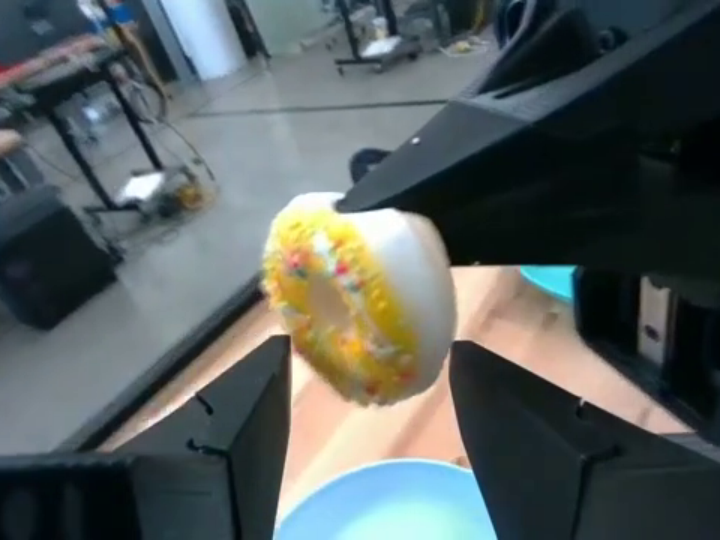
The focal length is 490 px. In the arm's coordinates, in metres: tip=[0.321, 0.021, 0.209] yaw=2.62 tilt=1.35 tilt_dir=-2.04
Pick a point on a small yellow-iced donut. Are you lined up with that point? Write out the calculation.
Small yellow-iced donut: at (351, 300)
Spot straight below the gripper: (377, 359)
Error right in the image ≈ 0.000 m
Error up in the image ≈ -0.009 m (measured parallel to the ground, though from here the point appears above the landing spot)
Image right, in the arm's axes = (cos(yaw), sin(yaw)) = (cos(2.62), sin(2.62)) = (-0.867, 0.498)
Image up, in the arm's axes = (-sin(yaw), cos(yaw)) = (-0.498, -0.867)
Move = error right × image right + error up × image up = 0.000 × (-0.867, 0.498) + (-0.009) × (-0.498, -0.867) = (0.004, 0.008) m
Goal = tip + move = (0.321, 0.021) + (0.004, 0.008) = (0.325, 0.029) m
Length of the move = √(0.004² + 0.008²) = 0.009 m
Lined up (within 0.02 m)? 0.009 < 0.02, so yes
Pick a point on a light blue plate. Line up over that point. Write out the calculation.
Light blue plate: at (372, 503)
Spot straight below the gripper: (377, 359)
Error right in the image ≈ -0.032 m
Error up in the image ≈ 0.092 m (measured parallel to the ground, though from here the point appears below the landing spot)
Image right, in the arm's axes = (cos(yaw), sin(yaw)) = (cos(2.62), sin(2.62)) = (-0.867, 0.498)
Image up, in the arm's axes = (-sin(yaw), cos(yaw)) = (-0.498, -0.867)
Move = error right × image right + error up × image up = -0.032 × (-0.867, 0.498) + 0.092 × (-0.498, -0.867) = (-0.018, -0.096) m
Goal = tip + move = (0.321, 0.021) + (-0.018, -0.096) = (0.303, -0.075) m
Length of the move = √((-0.018)² + (-0.096)²) = 0.098 m
Lined up before moving (within 0.02 m)? 0.098 ≥ 0.02, so no
